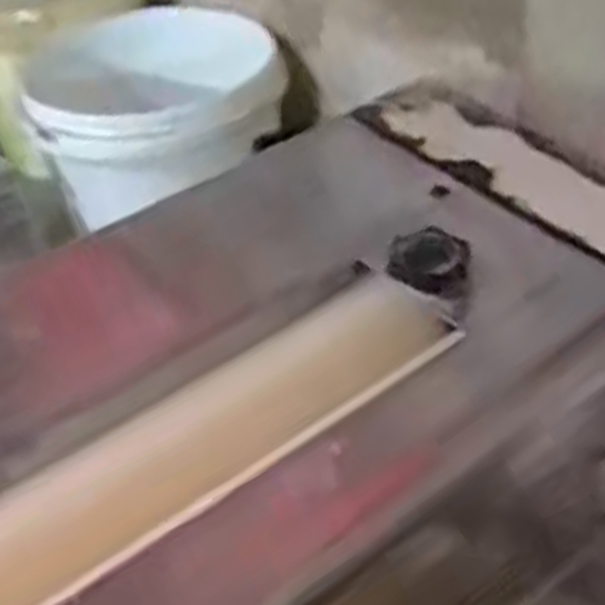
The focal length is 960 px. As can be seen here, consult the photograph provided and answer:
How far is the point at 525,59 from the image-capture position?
0.637 meters

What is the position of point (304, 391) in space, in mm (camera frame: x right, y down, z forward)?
(1, 49, 537)

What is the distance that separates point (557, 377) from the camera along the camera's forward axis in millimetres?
498

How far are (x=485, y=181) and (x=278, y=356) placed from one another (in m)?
0.188

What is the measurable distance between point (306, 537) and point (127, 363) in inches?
5.82

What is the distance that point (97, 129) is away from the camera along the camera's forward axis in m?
0.785

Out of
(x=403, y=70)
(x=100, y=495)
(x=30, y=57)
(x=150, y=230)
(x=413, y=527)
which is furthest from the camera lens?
(x=30, y=57)

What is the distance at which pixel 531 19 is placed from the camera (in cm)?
61.3

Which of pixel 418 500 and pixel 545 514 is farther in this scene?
pixel 545 514

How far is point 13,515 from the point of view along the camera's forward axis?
0.483m

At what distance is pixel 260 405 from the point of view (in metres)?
0.530

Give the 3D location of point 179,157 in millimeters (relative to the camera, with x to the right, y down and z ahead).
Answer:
(-102, -120, 812)

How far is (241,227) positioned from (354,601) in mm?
238

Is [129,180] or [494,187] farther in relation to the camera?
[129,180]

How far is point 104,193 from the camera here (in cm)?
80.3

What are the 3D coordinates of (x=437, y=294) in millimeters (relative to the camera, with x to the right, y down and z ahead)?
(75, -4, 535)

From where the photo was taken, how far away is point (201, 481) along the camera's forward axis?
0.520 metres

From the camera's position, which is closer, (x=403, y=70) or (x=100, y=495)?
(x=100, y=495)

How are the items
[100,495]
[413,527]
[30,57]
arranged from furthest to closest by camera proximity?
[30,57] → [100,495] → [413,527]

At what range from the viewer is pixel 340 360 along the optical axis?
542 mm

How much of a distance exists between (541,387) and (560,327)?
0.128ft

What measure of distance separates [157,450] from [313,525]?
10.9 cm

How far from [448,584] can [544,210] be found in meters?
0.233
